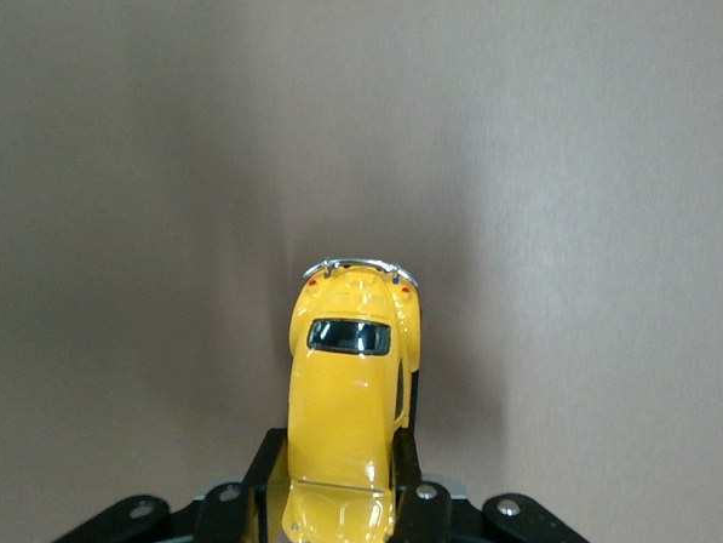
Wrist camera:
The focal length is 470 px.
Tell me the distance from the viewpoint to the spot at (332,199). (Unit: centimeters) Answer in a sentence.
The spot at (332,199) has a depth from the camera of 17.1 centimeters.
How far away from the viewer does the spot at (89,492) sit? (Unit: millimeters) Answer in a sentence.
In camera coordinates, the spot at (89,492) has a depth of 198 millimeters.
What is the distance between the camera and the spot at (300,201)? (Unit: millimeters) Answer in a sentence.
Seen from the camera, the spot at (300,201) lies at a depth of 173 millimeters.
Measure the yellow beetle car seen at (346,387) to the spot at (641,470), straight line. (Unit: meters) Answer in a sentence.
A straight line from the yellow beetle car seen at (346,387) to the spot at (641,470) would be 0.111 meters long.
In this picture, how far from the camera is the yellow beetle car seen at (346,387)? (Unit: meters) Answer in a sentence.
The depth of the yellow beetle car seen at (346,387) is 0.144 meters.
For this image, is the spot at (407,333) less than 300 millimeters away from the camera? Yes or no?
yes
